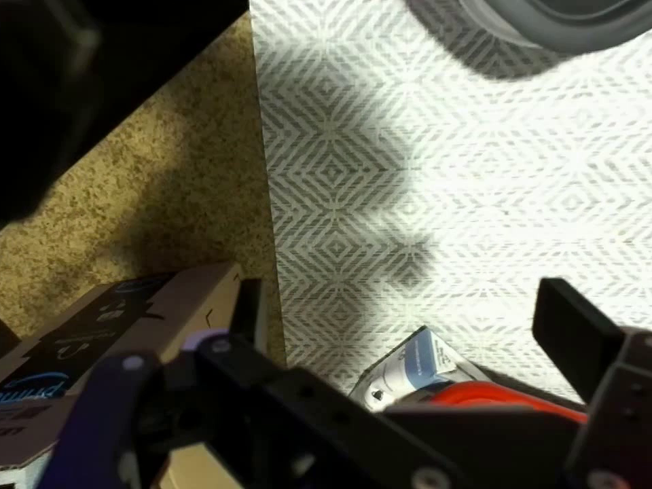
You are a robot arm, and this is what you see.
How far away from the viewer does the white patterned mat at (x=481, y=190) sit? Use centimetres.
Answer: 40.4 centimetres.
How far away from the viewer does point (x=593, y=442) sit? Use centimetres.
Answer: 7.8 centimetres.
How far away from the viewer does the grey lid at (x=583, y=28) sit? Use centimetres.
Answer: 27.2 centimetres.
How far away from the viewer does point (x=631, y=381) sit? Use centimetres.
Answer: 9.7 centimetres.
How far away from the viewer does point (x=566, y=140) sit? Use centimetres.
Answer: 38.4 centimetres.
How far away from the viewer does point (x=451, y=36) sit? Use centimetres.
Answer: 36.6 centimetres.
